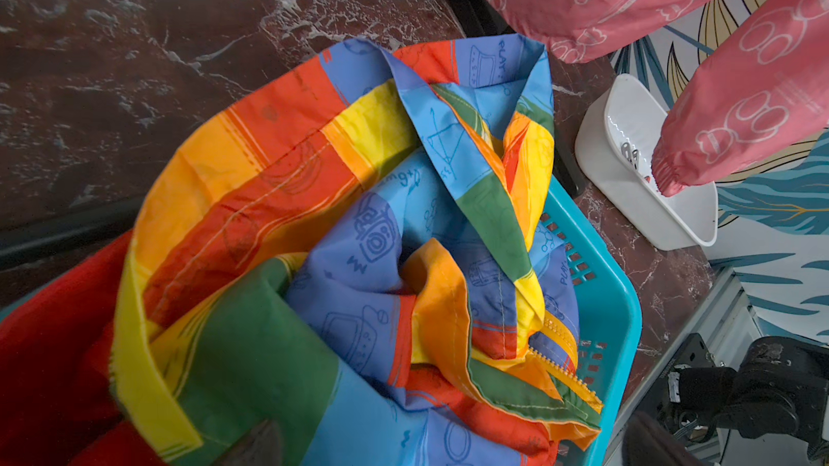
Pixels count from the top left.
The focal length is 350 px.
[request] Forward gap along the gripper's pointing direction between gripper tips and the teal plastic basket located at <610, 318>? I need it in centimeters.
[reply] 17.1 cm forward.
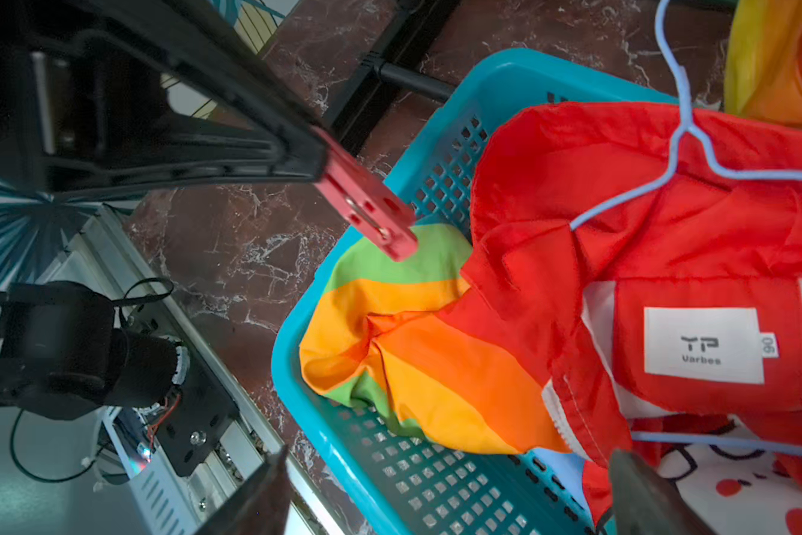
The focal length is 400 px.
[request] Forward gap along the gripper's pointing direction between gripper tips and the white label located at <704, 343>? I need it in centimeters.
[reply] 8.8 cm forward.
